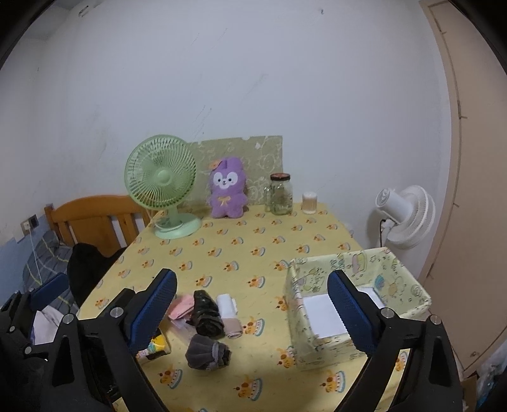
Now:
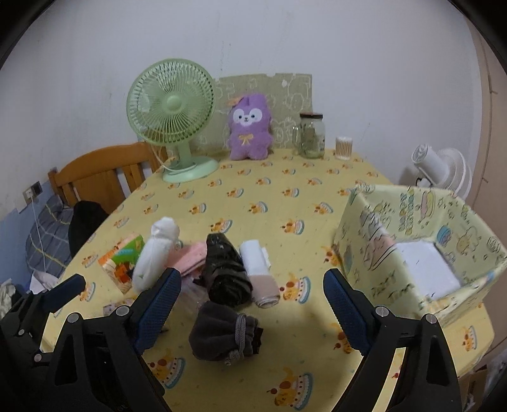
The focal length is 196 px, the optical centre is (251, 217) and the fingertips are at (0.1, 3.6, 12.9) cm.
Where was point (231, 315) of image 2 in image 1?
[210, 342]
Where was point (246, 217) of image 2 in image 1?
[222, 274]
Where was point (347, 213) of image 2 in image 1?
[287, 277]
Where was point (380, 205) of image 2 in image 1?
[313, 269]
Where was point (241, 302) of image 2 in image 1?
[216, 335]
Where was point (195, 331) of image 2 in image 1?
[188, 351]
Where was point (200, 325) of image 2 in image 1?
[191, 347]
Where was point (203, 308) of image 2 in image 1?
[193, 338]
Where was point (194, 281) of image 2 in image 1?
[186, 322]
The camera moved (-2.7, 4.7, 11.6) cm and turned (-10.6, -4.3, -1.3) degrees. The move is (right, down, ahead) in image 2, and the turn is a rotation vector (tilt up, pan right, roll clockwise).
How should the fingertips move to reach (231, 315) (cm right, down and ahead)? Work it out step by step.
Match in image 1: (210, 342)
Lens distortion: too large to triangulate
Estimated depth ≈ 15.2 cm
Right of the camera ≈ -1.8 cm
Down from the camera ≈ 8.4 cm
From the fingertips = (right, down, depth) - fingertips = (-1.8, 8.4, 15.2) - (0.1, 3.6, 12.9) = (-1.9, 4.8, 2.3) cm
Between the fingers? no
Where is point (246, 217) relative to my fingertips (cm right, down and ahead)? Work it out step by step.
Match in image 1: (222, 274)
Lens distortion: too large to triangulate
Estimated depth ≈ 33.4 cm
Right of the camera = (x - centre x) · depth / focal length = (246 - 251) · 33.4 / 196 = -0.9 cm
Down from the camera = (y - centre y) · depth / focal length = (217 - 217) · 33.4 / 196 = 0.0 cm
From the fingertips = (right, down, depth) - fingertips = (-0.9, 0.0, 33.4) - (0.1, 3.6, 12.9) = (-1.0, -3.6, 20.5) cm
Between the fingers? no
